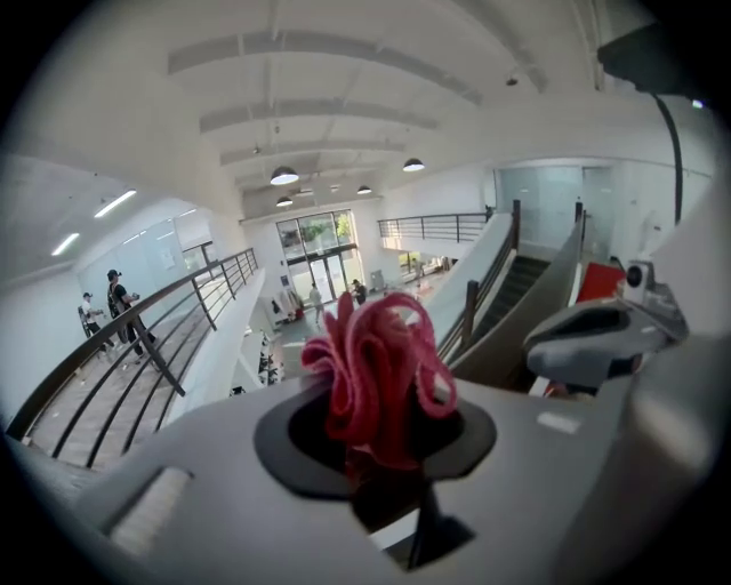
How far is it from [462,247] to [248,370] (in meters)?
5.902

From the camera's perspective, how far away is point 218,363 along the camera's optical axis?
1.441 meters

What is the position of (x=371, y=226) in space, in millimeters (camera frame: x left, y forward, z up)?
(-210, 8038, 2786)

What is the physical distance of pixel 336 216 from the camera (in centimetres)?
757.6

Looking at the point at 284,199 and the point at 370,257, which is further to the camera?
the point at 370,257

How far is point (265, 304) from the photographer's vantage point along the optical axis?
6.580m

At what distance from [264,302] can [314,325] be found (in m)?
2.354

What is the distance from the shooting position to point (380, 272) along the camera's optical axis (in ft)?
29.020

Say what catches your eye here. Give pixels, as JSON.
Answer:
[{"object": "bunched cloth", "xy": [383, 361]}]

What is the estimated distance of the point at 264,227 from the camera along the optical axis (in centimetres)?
601.7

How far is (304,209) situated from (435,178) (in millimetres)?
4875

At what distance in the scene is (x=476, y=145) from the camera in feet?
10.003

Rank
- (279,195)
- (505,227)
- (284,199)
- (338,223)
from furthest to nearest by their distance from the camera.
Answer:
(338,223), (279,195), (284,199), (505,227)

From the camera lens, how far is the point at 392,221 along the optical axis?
7.119 m

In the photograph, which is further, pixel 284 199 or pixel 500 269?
pixel 284 199

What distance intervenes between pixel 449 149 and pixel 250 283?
6.636 m

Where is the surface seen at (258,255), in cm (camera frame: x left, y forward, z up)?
(431.9, 611.8, 115.6)

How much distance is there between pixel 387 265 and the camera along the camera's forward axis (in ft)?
29.190
